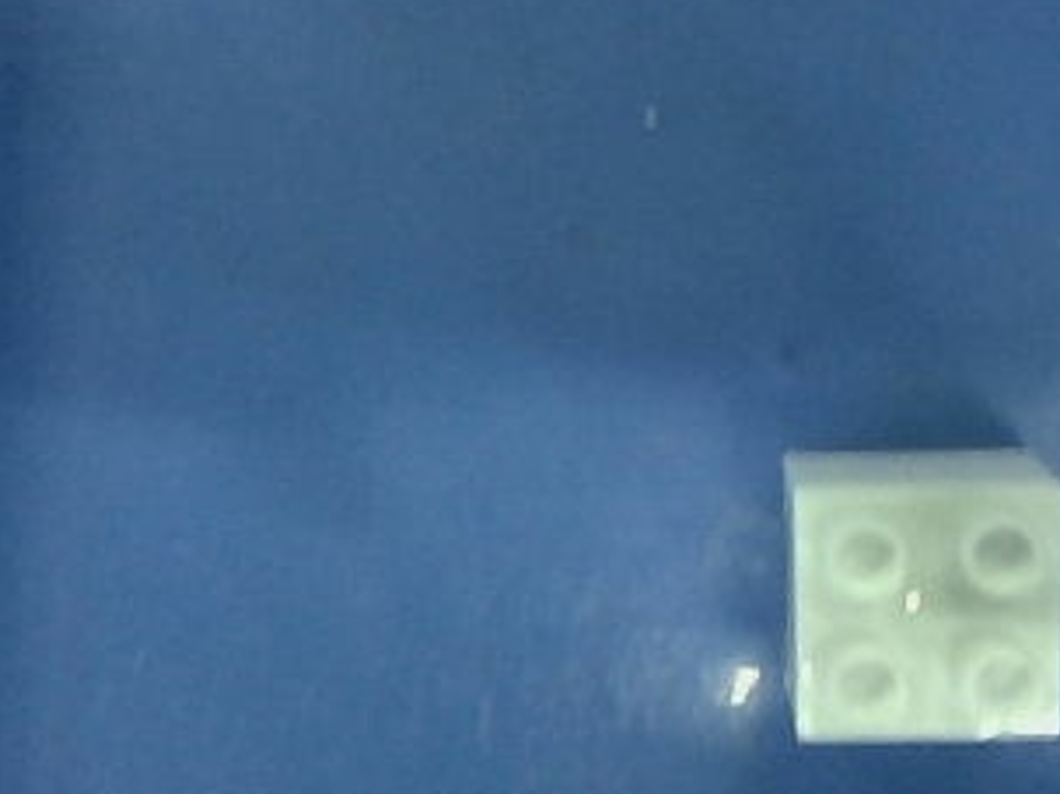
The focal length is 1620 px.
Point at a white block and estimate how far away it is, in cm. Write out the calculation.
Position in the image: (925, 550)
Edge pixels: (925, 452), (925, 739)
Apparent size = 739 − 452 = 287 px
Real size ≈ 3.6 cm
Depth = focal length × real size ÷ apparent size = 1620 × 3.6 ÷ 287 = 20.3 cm
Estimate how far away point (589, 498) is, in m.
0.219
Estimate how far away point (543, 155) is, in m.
0.212
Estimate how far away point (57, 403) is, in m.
0.217
